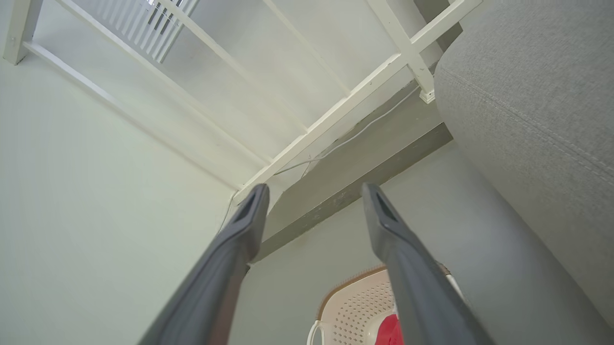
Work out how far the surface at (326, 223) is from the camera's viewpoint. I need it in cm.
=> ~87.1 centimetres
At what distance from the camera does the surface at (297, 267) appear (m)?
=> ~0.847 metres
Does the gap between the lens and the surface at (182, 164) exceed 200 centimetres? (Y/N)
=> N
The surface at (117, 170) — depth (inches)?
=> ~31.9 inches
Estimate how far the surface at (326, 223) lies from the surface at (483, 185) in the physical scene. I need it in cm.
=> ~50.0 centimetres
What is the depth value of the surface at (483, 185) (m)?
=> ~0.533 metres
